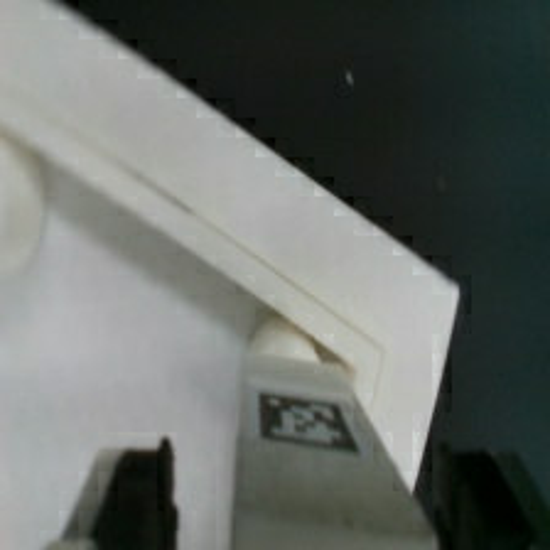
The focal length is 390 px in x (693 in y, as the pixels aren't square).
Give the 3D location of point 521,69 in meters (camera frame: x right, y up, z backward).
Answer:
(0.098, 0.046, -0.157)

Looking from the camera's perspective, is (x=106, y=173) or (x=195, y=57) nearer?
(x=106, y=173)

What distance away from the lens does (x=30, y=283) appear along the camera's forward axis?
0.147m

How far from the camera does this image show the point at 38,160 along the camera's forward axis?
0.463ft

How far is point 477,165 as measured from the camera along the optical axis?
158 mm

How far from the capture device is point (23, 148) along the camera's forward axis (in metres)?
0.135

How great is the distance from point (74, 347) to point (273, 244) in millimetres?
83

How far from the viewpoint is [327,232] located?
0.415 ft

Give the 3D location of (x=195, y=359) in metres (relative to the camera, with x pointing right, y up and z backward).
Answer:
(-0.033, -0.020, -0.152)

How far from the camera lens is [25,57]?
0.393 ft

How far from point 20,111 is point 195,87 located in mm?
57

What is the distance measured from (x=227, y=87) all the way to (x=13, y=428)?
0.111m

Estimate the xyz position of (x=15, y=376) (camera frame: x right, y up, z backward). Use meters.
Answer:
(-0.100, -0.023, -0.148)

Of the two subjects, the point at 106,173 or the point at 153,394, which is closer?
the point at 106,173

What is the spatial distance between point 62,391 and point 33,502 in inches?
1.09

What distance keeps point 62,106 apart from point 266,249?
68mm

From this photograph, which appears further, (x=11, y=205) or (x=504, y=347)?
(x=504, y=347)

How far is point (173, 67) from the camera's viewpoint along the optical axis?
149 mm

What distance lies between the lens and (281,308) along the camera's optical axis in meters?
0.127

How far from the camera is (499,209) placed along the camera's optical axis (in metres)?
0.160

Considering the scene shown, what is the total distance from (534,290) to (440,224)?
0.043 meters
